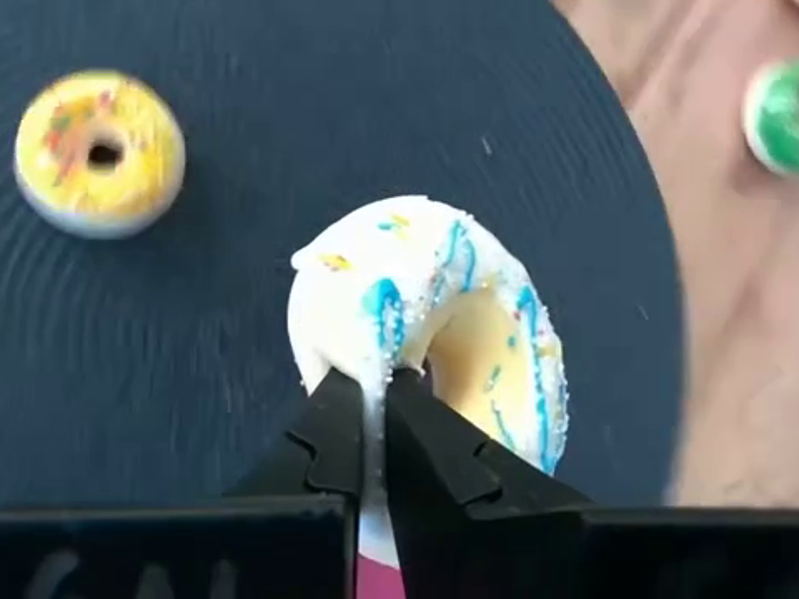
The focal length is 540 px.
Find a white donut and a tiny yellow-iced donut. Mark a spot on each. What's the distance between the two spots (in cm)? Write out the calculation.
White donut: pixel (411, 290), depth ≈ 10.5 cm
Tiny yellow-iced donut: pixel (100, 138), depth ≈ 17.0 cm
Offset in the image plane ≈ 10.2 cm
Depth offset = 17.0 - 10.5 = 6.5 cm
Straight-line distance = sqrt(offset in the image plane^2 + depth offset^2) = sqrt(10.2^2 + 6.5^2) = 12.1 cm
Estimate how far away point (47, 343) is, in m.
0.175
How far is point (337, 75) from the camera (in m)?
0.200
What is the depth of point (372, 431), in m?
0.092
